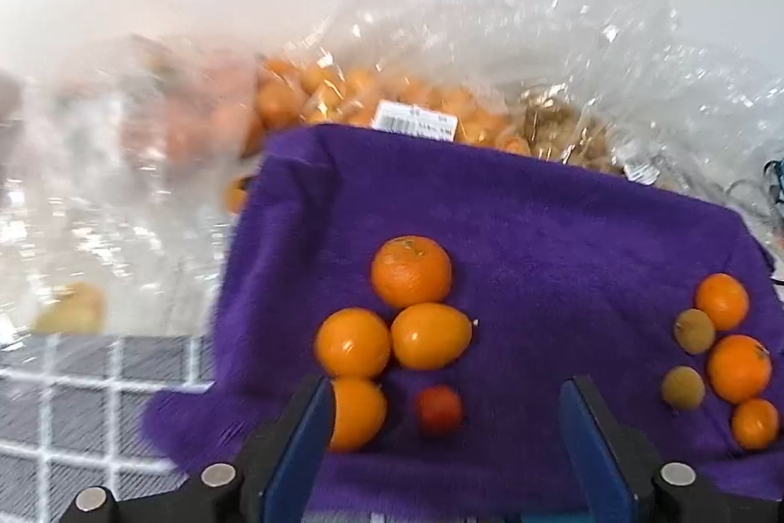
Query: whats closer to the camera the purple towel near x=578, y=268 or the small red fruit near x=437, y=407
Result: the small red fruit
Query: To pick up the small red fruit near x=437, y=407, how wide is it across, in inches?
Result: 0.8 inches
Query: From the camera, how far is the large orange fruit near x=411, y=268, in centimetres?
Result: 22.5 centimetres
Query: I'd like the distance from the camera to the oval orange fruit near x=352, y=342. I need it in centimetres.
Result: 19.6 centimetres
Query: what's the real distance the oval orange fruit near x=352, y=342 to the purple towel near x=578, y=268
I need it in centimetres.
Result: 15.7 centimetres
